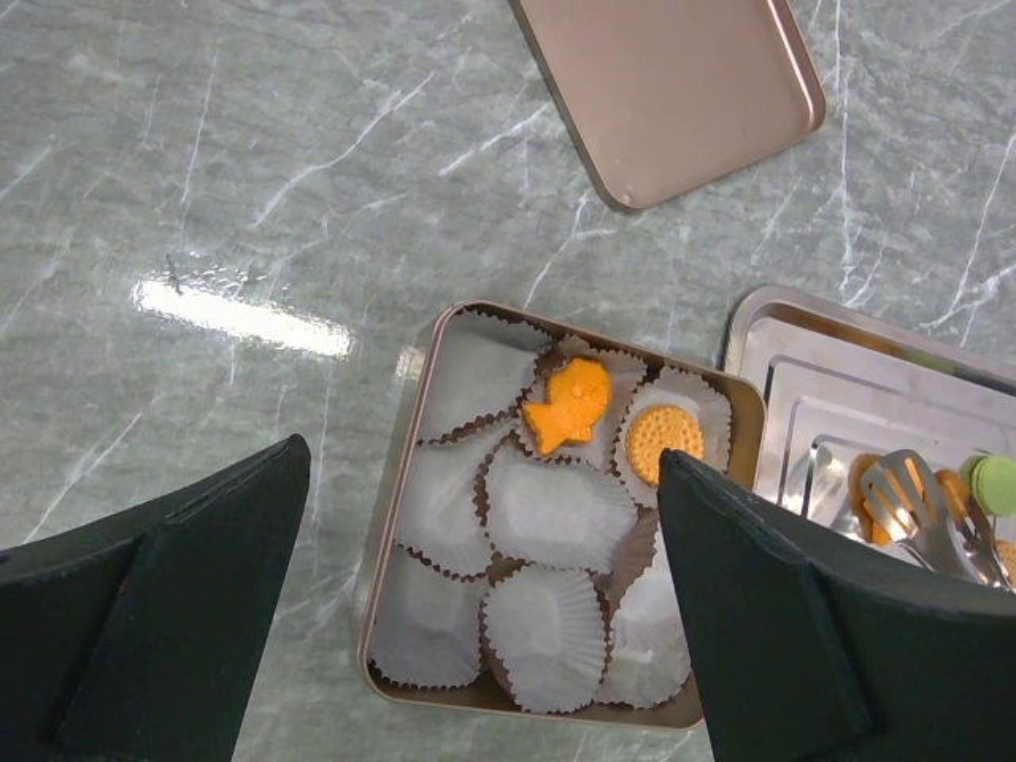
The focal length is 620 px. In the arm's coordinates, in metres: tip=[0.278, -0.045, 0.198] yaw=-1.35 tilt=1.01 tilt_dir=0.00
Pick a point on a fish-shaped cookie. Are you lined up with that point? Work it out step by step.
Fish-shaped cookie: at (567, 404)
Where the gripper would land if it went straight down: (379, 450)
Gap right in the picture ≈ 0.096 m
Gap up in the picture ≈ 0.026 m
Picture right, in the arm's axes = (cos(yaw), sin(yaw)) = (cos(-1.35), sin(-1.35)) = (0.219, -0.976)
Picture up, in the arm's axes = (-sin(yaw), cos(yaw)) = (0.976, 0.219)
Move = gap right * picture right + gap up * picture up = 0.096 * (0.219, -0.976) + 0.026 * (0.976, 0.219) = (0.046, -0.088) m
Goal = tip + move = (0.278, -0.045) + (0.046, -0.088) = (0.324, -0.133) m
Distance to move = sqrt(0.046^2 + (-0.088)^2) = 0.099 m
Lined up (within 0.02 m)? 0.099 >= 0.02, so no
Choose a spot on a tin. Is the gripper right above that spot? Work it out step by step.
Tin: at (399, 472)
Where the gripper would land if it went straight down: (379, 450)
Gap right in the picture ≈ 0.002 m
Gap up in the picture ≈ -0.009 m
Picture right, in the arm's axes = (cos(yaw), sin(yaw)) = (cos(-1.35), sin(-1.35)) = (0.219, -0.976)
Picture up, in the arm's axes = (-sin(yaw), cos(yaw)) = (0.976, 0.219)
Move = gap right * picture right + gap up * picture up = 0.002 * (0.219, -0.976) + (-0.009) * (0.976, 0.219) = (-0.008, -0.004) m
Goal = tip + move = (0.278, -0.045) + (-0.008, -0.004) = (0.270, -0.049) m
Distance to move = sqrt((-0.008)^2 + (-0.004)^2) = 0.009 m
Lined up (within 0.02 m)? 0.009 < 0.02, so yes
